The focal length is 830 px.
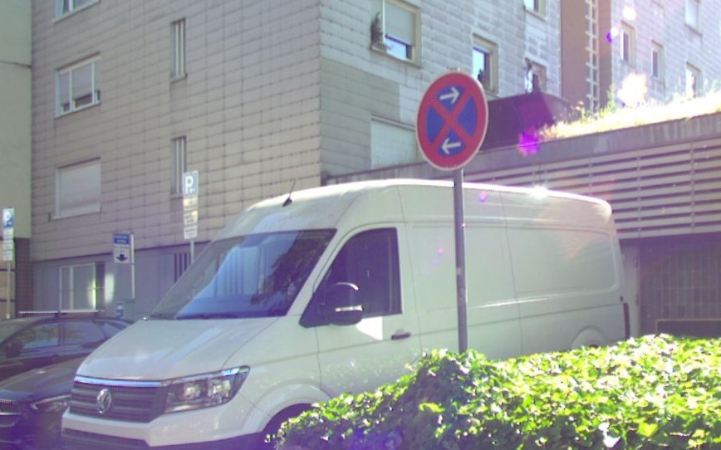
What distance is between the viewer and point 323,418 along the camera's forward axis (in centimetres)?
621

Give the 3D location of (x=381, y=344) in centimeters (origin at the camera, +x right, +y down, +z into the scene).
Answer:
(17, 93, 657)

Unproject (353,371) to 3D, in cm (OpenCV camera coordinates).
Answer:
(-5, 109, 628)

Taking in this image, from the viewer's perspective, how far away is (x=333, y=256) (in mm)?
6340

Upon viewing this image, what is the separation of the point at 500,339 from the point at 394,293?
1.45m

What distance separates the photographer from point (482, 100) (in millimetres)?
5002

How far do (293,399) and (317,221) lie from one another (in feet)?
5.00

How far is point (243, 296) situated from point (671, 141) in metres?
8.16

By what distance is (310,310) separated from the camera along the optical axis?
19.8ft

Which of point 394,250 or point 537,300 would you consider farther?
point 537,300

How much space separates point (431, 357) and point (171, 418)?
7.97 ft

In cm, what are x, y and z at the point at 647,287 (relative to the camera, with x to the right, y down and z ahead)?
(461, 98, 1314)

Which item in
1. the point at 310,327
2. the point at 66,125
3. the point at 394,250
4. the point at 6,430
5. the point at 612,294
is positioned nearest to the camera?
the point at 310,327

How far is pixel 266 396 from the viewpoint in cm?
566

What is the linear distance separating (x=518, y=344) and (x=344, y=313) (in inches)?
101

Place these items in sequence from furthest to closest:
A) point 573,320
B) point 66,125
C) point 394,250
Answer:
point 66,125
point 573,320
point 394,250

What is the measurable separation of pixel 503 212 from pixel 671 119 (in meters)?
5.40

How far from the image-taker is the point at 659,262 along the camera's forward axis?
1307 centimetres

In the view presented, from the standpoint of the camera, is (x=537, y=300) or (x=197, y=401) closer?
(x=197, y=401)

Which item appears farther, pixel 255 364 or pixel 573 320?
pixel 573 320

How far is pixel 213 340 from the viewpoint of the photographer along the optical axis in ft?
18.8

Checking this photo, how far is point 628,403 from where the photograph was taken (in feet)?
13.4

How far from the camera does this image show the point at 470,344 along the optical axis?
740cm
